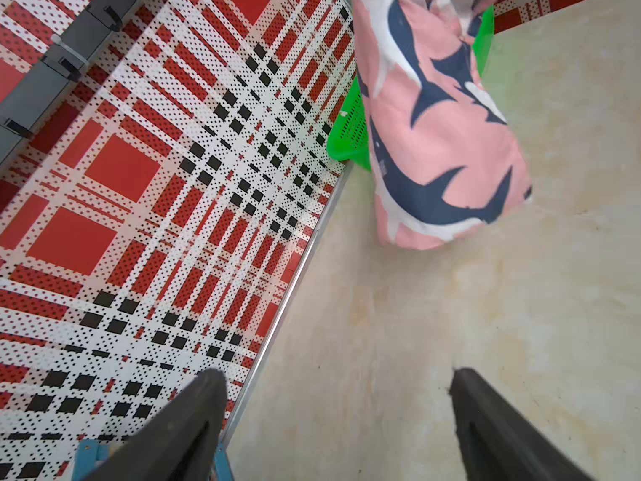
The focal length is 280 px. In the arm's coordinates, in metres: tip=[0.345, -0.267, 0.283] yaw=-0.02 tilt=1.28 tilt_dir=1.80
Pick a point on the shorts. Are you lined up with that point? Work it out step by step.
Shorts: pixel (437, 128)
Going straight down, the gripper lands at: (525, 448)
Error right in the image ≈ 0.052 m (as if seen from straight overhead; perspective puts the point's pixel left of the landing spot)
Error up in the image ≈ 0.184 m
Image right, in the arm's axes = (cos(yaw), sin(yaw)) = (cos(-0.02), sin(-0.02)) = (1.000, -0.020)
Image up, in the arm's axes = (-sin(yaw), cos(yaw)) = (0.020, 1.000)
Move = error right · image right + error up · image up = 0.052 · (1.000, -0.020) + 0.184 · (0.020, 1.000) = (0.056, 0.183) m
Target = tip + move = (0.345, -0.267) + (0.056, 0.183) = (0.401, -0.084) m
Length of the move = √(0.056² + 0.183²) = 0.191 m
Lined up (within 0.02 m)? 0.191 ≥ 0.02, so no
